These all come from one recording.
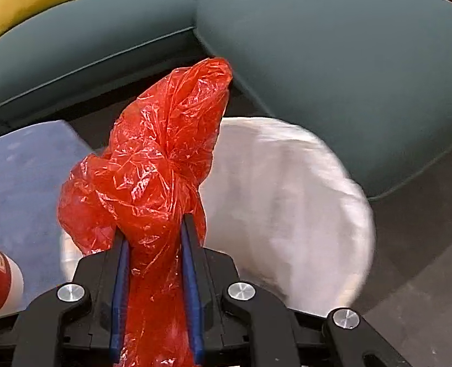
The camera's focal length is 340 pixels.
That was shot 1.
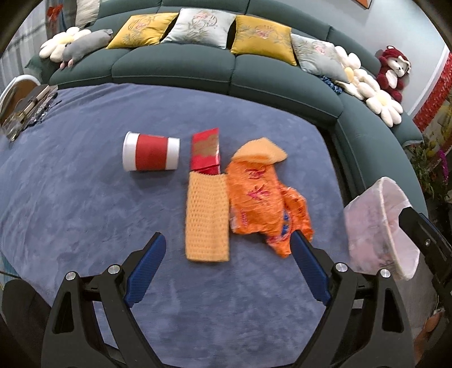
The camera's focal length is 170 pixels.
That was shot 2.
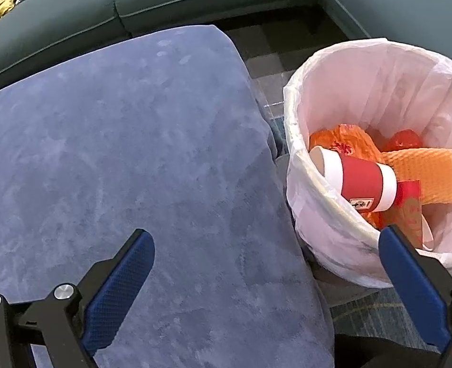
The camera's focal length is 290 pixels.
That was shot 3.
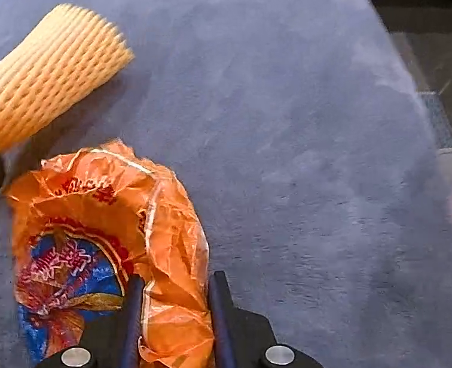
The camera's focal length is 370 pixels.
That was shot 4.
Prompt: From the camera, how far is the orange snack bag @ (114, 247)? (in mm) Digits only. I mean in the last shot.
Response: 123

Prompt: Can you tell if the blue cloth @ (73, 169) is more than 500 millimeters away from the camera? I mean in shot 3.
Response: no

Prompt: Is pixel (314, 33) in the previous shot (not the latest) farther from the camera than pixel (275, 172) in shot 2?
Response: yes

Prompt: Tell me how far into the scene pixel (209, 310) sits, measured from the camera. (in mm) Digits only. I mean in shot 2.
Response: 185

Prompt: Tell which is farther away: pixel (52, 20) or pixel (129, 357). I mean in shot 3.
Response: pixel (52, 20)

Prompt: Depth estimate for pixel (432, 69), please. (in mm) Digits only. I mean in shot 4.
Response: 750

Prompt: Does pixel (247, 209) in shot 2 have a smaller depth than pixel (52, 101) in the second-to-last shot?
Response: yes

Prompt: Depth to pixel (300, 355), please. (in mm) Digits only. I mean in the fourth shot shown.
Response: 78

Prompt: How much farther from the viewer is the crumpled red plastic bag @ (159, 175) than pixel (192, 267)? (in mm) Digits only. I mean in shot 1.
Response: 31

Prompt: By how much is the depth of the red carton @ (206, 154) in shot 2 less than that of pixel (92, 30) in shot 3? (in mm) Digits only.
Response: 495

